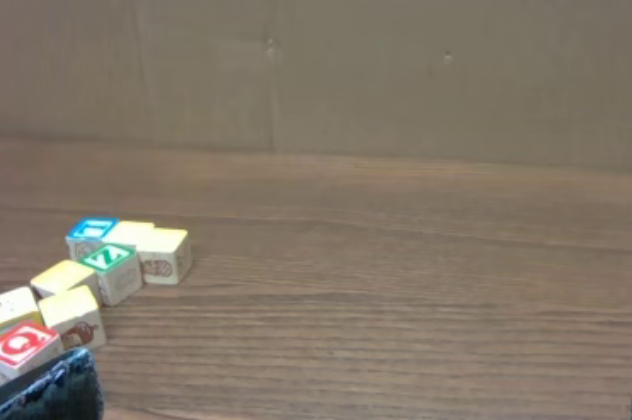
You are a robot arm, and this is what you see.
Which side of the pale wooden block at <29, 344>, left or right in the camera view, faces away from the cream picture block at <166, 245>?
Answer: Left.
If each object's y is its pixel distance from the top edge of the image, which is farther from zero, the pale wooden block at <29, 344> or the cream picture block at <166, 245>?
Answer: The pale wooden block.
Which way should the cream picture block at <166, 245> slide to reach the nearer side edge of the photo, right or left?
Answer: Left.
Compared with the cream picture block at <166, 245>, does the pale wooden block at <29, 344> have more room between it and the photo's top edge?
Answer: Yes.
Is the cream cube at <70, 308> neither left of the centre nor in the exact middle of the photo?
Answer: No.
